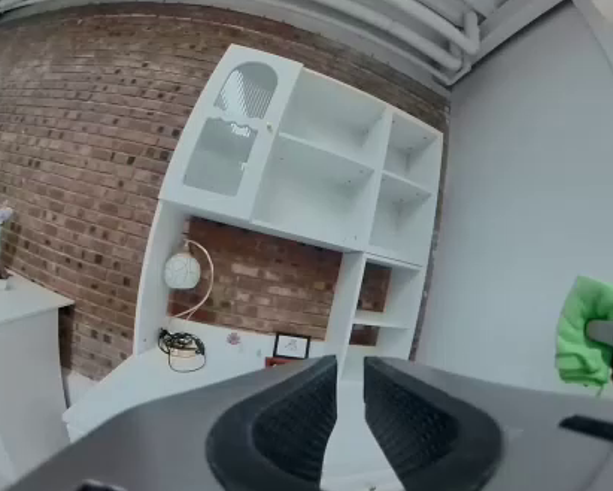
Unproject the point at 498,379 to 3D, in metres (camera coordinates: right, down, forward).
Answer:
(0.772, 0.574, 0.639)

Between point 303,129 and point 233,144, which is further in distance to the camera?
point 303,129

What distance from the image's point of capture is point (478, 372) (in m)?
0.748

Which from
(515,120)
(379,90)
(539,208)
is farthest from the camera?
(379,90)

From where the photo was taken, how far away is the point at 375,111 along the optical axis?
888mm

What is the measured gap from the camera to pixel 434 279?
46.14 inches

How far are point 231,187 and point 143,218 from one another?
0.569m

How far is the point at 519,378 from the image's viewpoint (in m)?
0.555

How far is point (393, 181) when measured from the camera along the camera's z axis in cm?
86.9

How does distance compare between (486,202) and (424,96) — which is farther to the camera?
(424,96)

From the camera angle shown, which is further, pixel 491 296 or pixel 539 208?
pixel 491 296

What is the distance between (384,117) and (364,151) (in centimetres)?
18.8

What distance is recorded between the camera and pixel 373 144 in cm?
91.2

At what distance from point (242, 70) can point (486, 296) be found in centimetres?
140.7

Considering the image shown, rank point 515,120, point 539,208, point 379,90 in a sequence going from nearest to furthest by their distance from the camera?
point 539,208 → point 515,120 → point 379,90

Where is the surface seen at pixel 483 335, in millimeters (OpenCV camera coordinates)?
(781, 414, 777)

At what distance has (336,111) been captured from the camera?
968 mm

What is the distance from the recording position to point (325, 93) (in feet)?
2.856

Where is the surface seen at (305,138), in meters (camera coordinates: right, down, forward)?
(-0.018, -0.506, 1.012)

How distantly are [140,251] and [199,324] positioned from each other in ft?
1.391

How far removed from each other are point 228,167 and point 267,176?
259 millimetres

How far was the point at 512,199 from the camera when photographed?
2.527 ft

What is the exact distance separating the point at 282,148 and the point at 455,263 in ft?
3.411
